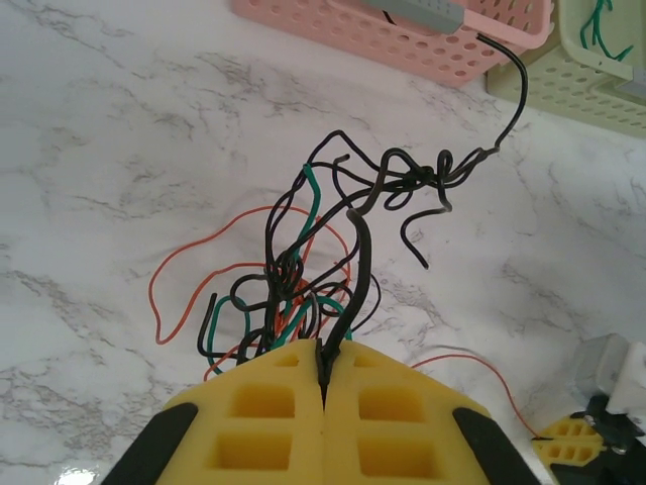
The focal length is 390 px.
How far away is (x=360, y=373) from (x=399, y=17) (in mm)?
245

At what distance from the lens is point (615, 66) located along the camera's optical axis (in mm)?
266

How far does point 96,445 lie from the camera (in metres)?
0.22

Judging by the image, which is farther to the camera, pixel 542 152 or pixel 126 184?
pixel 542 152

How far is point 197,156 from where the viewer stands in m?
0.26

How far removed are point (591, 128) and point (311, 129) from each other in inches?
10.98

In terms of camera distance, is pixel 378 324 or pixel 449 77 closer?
pixel 378 324

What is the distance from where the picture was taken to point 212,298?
25.0 cm

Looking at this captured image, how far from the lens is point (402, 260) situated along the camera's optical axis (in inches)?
11.60

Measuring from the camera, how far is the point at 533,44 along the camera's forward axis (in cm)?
25.1

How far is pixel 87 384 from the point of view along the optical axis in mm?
226

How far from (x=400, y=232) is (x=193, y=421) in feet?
0.83

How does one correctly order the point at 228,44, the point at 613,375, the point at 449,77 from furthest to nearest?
the point at 449,77, the point at 228,44, the point at 613,375

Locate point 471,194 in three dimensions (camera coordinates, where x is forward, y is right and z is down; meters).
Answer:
(0.321, 0.123, -0.038)

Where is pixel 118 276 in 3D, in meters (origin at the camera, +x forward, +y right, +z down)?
(0.238, -0.123, 0.021)

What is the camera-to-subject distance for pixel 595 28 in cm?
37.0

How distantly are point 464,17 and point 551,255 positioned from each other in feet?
0.69

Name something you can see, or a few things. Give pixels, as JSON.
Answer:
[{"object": "black strand", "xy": [359, 263]}, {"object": "cables", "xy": [323, 253]}]
